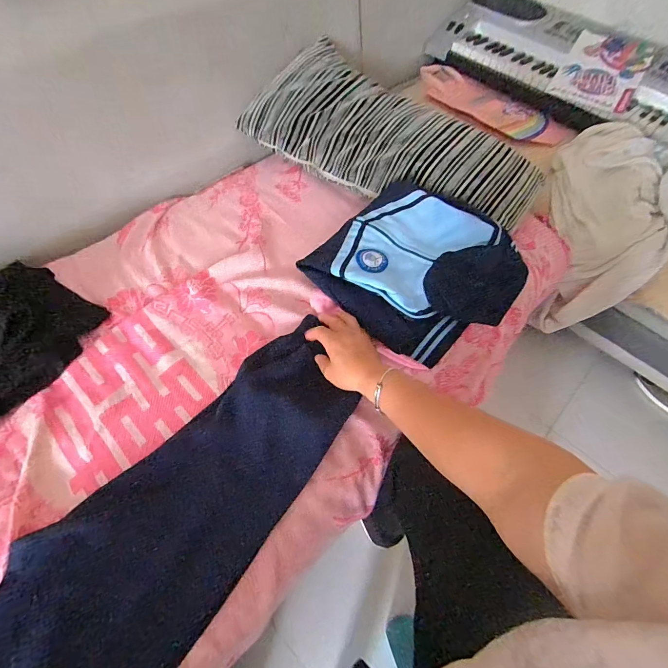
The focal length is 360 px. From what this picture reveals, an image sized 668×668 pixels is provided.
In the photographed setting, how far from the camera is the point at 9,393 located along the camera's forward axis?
0.499 meters

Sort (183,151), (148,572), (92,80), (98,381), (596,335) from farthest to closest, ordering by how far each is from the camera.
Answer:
(596,335), (183,151), (92,80), (98,381), (148,572)

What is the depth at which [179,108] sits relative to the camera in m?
0.843

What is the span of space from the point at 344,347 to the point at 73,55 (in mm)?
773

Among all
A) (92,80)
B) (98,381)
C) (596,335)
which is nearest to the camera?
(98,381)

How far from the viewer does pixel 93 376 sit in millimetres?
539

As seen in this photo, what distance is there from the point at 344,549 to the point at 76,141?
1.049m

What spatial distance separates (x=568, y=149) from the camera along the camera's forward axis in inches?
43.58

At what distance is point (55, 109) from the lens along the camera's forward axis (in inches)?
27.99

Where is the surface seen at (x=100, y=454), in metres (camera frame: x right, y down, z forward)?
(-0.317, 0.164, 0.484)

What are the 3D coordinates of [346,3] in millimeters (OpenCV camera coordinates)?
(37, -918, 1015)

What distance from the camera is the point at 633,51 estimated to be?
1468 mm

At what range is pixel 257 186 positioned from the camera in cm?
84.3

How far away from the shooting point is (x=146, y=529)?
0.444 meters

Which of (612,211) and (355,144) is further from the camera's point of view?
(612,211)

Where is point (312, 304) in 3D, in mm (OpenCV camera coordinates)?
(-37, -51, 621)

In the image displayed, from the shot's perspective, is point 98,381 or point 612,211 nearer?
point 98,381

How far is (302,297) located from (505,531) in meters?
0.451

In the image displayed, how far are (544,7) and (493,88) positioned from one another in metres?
0.774

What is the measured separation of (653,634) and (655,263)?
3.606 ft

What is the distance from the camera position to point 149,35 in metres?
0.745

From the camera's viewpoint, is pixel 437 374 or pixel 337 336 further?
pixel 437 374

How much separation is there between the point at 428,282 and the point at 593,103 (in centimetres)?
117.0
